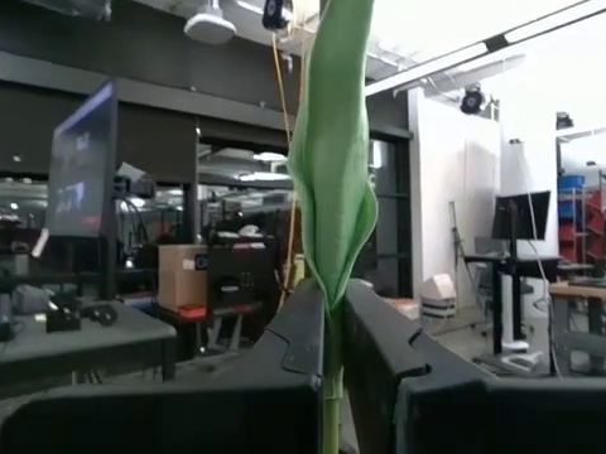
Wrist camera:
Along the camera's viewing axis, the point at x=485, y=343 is 3.89 m out.
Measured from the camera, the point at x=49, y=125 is 2.98 m away.
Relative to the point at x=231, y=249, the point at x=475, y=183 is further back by 2.84 m.
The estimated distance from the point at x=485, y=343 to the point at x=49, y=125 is 4.15 m.
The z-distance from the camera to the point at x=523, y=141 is 4.84 m.
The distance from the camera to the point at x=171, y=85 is 3.57 m.
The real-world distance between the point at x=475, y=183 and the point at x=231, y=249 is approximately 3.89 m.
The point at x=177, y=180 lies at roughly 3.56 m from the camera.
